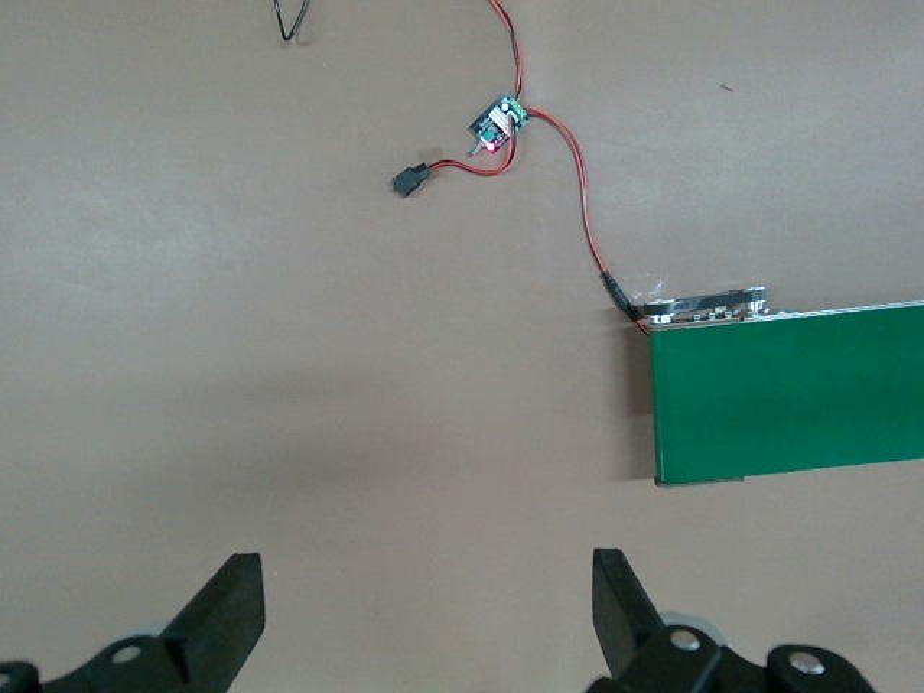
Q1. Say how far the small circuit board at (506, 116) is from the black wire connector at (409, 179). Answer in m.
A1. 0.111

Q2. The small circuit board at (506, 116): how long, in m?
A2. 0.064

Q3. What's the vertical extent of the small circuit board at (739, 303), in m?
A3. 0.068

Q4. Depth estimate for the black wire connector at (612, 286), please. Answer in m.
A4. 0.572

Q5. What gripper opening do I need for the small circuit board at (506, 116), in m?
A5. 0.036

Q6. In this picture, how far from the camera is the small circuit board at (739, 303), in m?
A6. 0.534

